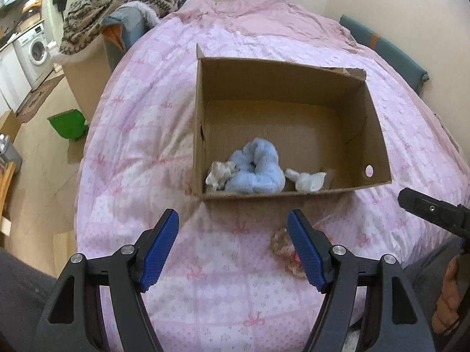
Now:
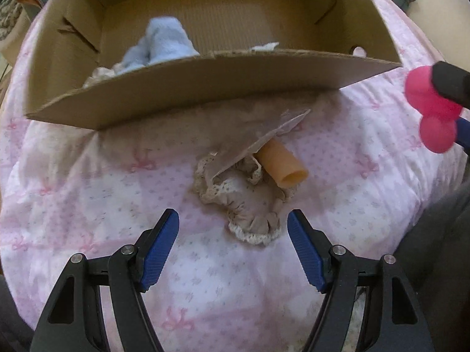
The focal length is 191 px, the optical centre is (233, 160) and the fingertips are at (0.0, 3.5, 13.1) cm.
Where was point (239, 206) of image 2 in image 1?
[296, 257]
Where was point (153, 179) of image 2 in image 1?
[247, 239]
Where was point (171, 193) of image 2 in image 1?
[258, 248]
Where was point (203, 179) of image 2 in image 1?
[278, 242]
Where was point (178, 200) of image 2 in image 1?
[261, 253]
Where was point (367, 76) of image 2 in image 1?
[372, 186]
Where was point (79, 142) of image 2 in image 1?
[190, 205]
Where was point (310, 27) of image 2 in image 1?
[342, 146]
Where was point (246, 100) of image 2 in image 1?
[301, 199]
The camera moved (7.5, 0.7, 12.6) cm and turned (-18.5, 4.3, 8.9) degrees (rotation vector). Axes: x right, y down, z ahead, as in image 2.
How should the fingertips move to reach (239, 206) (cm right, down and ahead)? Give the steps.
Match in image 1: (296, 257)
Lens distortion: too large to triangulate
Depth ≈ 13.4 cm
Right of the camera = (x - centre x) · depth / focal length = (239 - 233) · 13.4 / 191 = 0.4 cm
Down from the camera = (y - centre y) · depth / focal length = (206 - 160) · 13.4 / 191 = 3.2 cm
From the fingertips = (right, down, depth) - fingertips = (0.4, 3.2, 13.4) - (0.0, 3.5, 13.1) = (0.4, -0.3, 0.3) cm
Between the fingers? yes
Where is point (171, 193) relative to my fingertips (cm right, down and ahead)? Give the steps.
Match in image 1: (258, 248)
Lens distortion: too large to triangulate
Depth ≈ 14.1 cm
Right of the camera = (x - centre x) · depth / focal length = (171 - 233) · 14.1 / 191 = -4.6 cm
Down from the camera = (y - centre y) · depth / focal length = (193 - 160) · 14.1 / 191 = 2.4 cm
From the fingertips = (right, down, depth) - fingertips = (-4.6, 2.4, 14.1) - (0.0, 3.5, 13.1) = (-4.6, -1.1, 1.0) cm
Between the fingers? maybe
